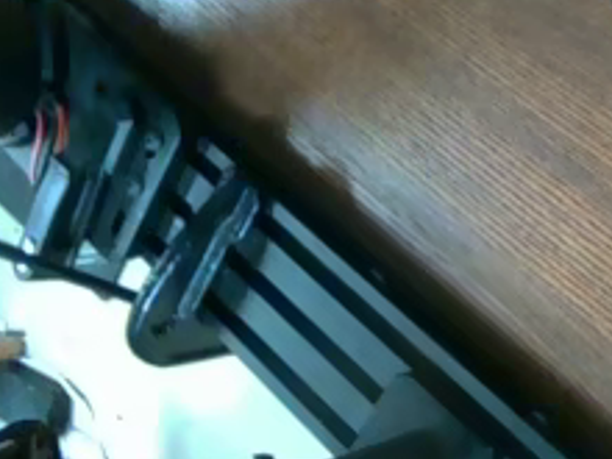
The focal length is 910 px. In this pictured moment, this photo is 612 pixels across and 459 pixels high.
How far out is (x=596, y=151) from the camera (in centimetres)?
27.5

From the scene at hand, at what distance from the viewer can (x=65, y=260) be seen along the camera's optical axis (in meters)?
0.391

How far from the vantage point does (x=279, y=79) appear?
1.181 feet

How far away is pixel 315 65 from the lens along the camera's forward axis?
0.348 m

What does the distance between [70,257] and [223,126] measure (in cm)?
8.0

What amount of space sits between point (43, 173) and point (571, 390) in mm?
232

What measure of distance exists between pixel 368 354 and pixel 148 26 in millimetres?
182

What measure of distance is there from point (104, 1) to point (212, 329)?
6.33 inches

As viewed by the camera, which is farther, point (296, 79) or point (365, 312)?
point (296, 79)

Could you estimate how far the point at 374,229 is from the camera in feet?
1.094

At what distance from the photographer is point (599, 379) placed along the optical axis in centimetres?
27.8

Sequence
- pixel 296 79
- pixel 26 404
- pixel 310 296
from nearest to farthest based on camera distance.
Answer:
pixel 310 296 → pixel 296 79 → pixel 26 404

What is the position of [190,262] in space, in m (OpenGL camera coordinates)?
(-0.040, -0.012, -0.349)

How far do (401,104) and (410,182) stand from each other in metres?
0.028

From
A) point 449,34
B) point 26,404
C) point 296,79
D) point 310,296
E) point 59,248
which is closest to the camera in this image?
point 449,34

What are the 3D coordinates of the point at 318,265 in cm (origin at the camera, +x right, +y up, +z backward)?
(0.6, -1.3, -33.2)

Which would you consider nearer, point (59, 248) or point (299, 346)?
point (299, 346)

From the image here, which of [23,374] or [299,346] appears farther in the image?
[23,374]

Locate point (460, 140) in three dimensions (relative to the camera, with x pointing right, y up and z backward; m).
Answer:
(0.053, 0.030, -0.307)

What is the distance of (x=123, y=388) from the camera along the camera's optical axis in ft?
5.638

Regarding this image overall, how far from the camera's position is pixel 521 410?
0.283 metres

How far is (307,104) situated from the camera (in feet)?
1.152

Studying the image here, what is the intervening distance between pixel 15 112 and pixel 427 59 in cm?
17.2
